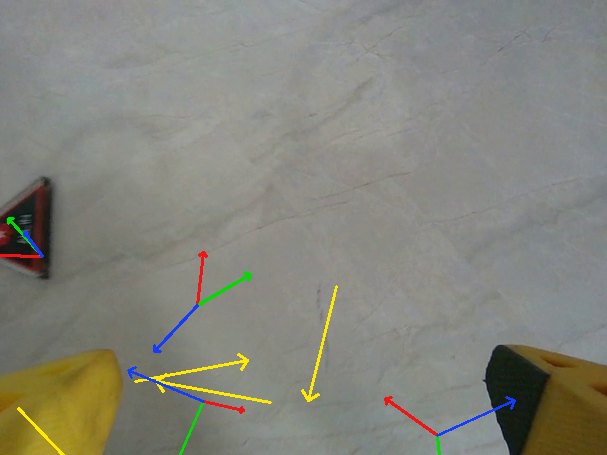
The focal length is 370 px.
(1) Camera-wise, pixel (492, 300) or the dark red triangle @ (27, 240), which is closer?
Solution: pixel (492, 300)
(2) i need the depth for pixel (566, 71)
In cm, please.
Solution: 22.4 centimeters
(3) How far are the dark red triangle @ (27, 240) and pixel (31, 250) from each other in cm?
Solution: 0.8 centimeters
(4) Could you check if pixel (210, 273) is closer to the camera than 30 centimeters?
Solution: yes
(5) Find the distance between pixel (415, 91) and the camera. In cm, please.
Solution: 23.4 centimeters
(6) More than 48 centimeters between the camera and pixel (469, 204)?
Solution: no
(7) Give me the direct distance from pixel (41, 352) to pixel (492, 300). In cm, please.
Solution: 25.6 centimeters
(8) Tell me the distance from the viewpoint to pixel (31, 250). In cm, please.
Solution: 23.0 centimeters
